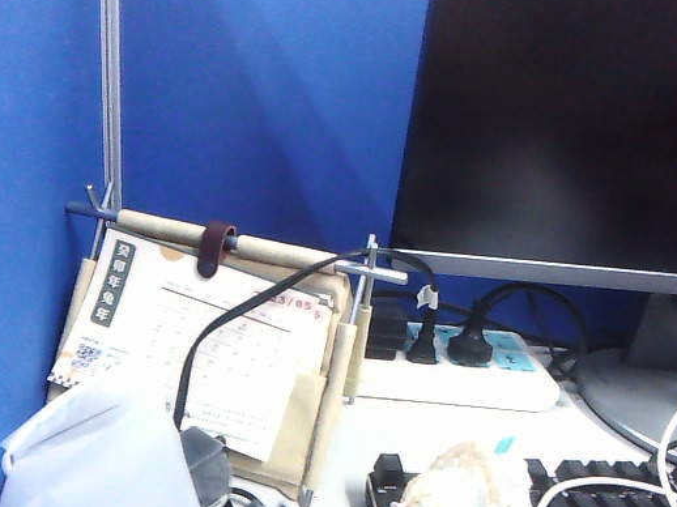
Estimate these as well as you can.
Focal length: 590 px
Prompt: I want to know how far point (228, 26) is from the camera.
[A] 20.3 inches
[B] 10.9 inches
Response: A

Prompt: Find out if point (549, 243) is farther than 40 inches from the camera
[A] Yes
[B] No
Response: B

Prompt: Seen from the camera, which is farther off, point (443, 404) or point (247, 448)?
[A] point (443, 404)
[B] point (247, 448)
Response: A

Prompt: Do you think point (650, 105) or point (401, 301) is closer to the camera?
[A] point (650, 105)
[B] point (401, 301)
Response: A

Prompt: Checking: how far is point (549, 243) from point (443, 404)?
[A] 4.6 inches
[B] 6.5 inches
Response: B

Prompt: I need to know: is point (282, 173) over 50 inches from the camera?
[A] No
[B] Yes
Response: A

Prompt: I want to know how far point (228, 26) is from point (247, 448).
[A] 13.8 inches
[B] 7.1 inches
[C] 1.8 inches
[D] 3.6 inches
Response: A

